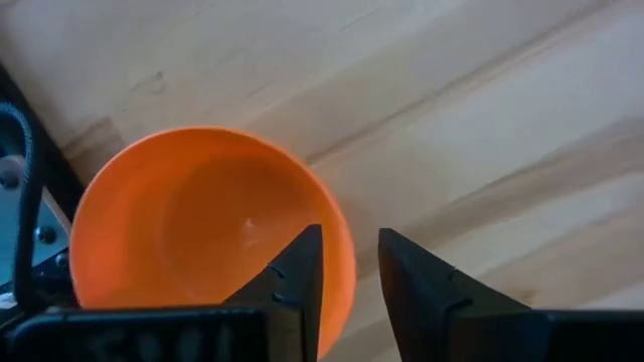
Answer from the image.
**Question:** What's the distance from my viewpoint to pixel (201, 226)? A rough figure will do.
**Answer:** 0.17 m.

**Question:** Distance, the glossy orange-red plastic mini bowl near (196, 226) to the pale wooden table near (483, 151)? A rough figure will do.
**Answer:** 0.16 m.

**Question:** Work out how far pixel (561, 337) is from pixel (508, 173). A rough figure will do.
**Answer:** 0.16 m.

**Question:** Please tell me the depth of the pale wooden table near (483, 151) as seen from the camera. A rough figure will do.
**Answer:** 0.17 m.

**Question:** I want to know how far the glossy orange-red plastic mini bowl near (196, 226) is from the camera. A rough figure will do.
**Answer:** 0.17 m.

**Question:** which one closer to camera, pixel (122, 197) or pixel (561, 337)?
**Answer:** Pixel (561, 337).

**Question:** Which of the two, pixel (125, 215) or pixel (508, 173), is further from the camera?
**Answer:** Pixel (508, 173).

**Question:** Tell me how far into the scene pixel (416, 18) sits, measured from the camera. A rough figure will do.
**Answer:** 0.16 m.

